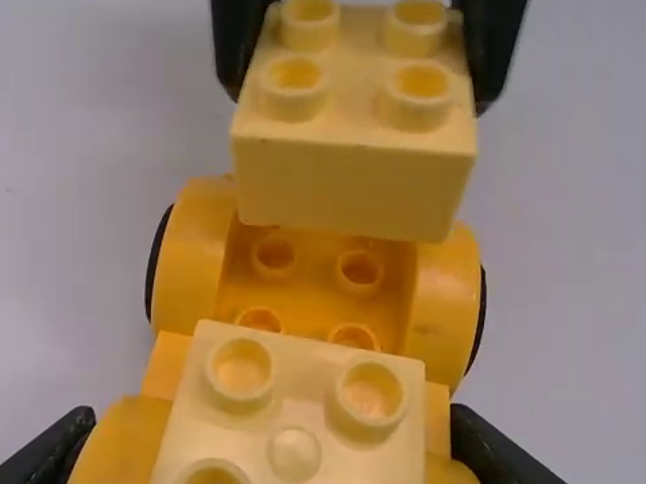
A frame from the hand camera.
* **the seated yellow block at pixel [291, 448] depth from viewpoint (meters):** 0.06
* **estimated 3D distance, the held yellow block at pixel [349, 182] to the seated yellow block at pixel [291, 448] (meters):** 0.04
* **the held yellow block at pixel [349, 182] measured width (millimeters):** 32
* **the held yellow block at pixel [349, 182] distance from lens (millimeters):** 73
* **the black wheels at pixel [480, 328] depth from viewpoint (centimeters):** 10
